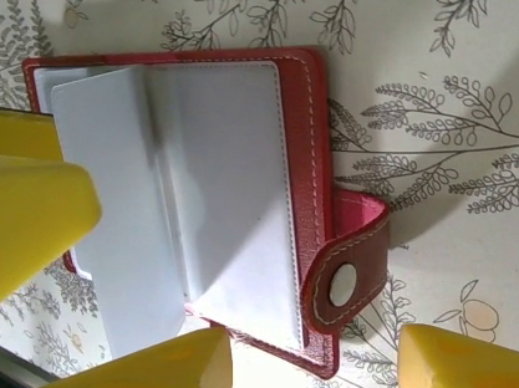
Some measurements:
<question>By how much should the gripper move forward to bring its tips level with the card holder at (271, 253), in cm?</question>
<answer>around 5.9 cm</answer>
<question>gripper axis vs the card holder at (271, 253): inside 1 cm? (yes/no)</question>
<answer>no</answer>
